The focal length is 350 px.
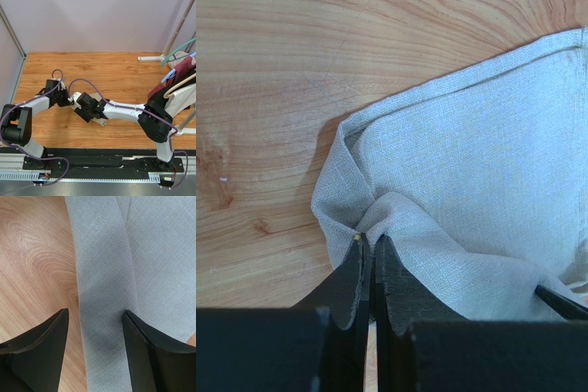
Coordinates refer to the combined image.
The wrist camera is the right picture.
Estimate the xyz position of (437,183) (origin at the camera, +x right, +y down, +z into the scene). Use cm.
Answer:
(2.4, -0.6, 19.0)

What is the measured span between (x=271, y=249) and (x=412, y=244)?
2.53 inches

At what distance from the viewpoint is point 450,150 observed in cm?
18.9

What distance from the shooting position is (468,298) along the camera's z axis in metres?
0.176

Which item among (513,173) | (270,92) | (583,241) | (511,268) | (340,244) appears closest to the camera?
(270,92)

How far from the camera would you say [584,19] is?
0.710 feet

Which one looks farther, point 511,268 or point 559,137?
point 559,137

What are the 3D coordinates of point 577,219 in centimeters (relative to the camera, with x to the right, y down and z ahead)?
(13.8, 1.8, 26.8)

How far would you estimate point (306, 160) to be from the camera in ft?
0.497

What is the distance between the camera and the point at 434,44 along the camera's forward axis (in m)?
0.168

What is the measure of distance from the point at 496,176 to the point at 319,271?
116 millimetres

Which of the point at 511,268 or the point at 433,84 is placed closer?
the point at 433,84

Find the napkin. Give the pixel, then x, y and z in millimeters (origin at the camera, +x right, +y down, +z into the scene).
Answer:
[480,163], at (50, -18, 203)

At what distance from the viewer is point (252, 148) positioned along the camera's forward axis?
0.138 meters

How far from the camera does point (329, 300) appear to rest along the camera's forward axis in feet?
0.262

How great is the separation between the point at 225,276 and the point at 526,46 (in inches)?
7.58

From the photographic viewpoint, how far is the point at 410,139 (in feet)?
0.571

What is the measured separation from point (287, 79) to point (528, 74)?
0.136 m
